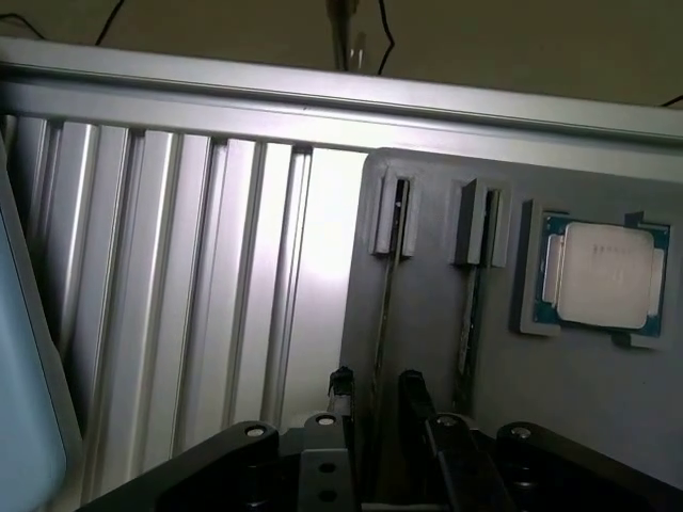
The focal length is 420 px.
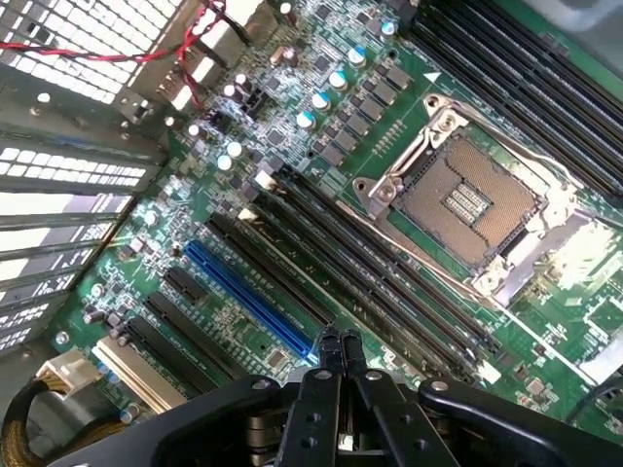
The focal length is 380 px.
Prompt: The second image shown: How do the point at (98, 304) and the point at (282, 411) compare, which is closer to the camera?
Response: point at (282, 411)

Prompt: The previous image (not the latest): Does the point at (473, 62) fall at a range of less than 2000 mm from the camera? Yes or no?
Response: yes

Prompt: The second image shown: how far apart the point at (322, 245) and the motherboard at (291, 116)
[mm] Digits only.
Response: 72

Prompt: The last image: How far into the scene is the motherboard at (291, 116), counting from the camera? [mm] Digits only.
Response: 208

